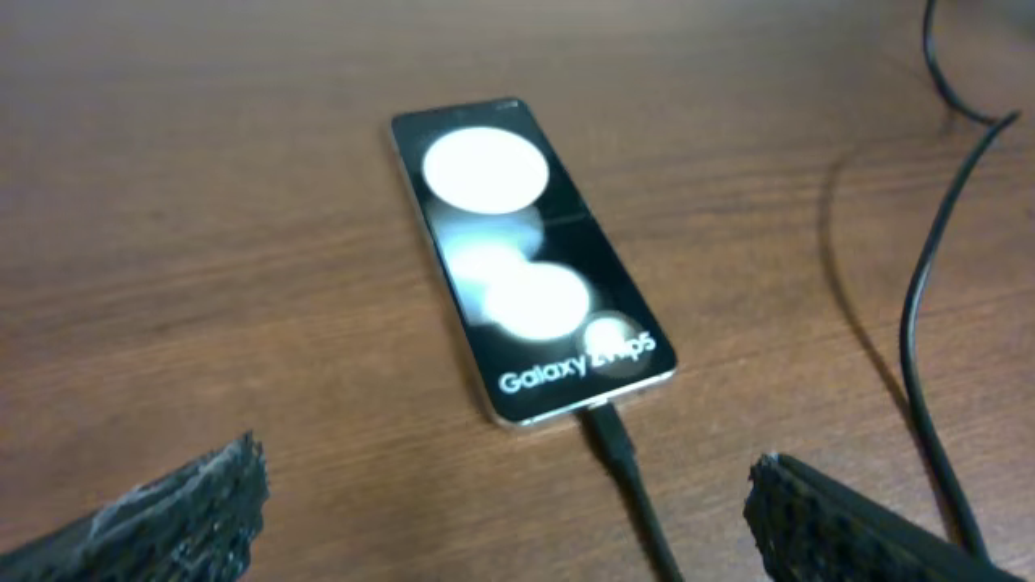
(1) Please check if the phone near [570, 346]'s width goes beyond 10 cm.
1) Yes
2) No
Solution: 2) No
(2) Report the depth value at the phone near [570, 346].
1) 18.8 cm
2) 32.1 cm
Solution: 1) 18.8 cm
